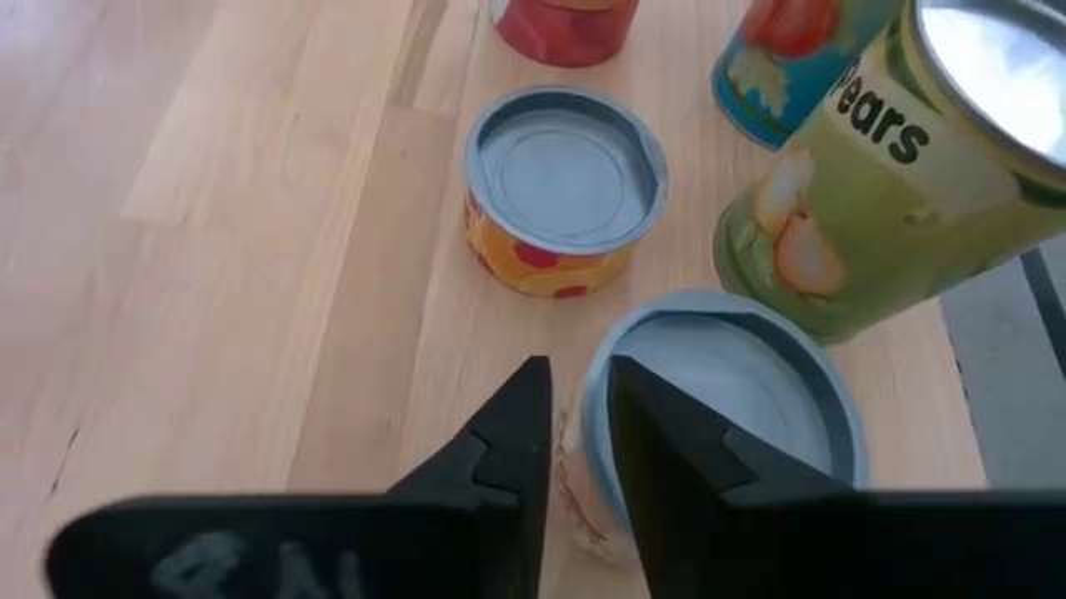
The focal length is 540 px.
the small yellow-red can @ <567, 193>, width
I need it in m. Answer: 0.063 m.
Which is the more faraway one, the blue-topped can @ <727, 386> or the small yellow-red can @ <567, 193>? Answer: The small yellow-red can.
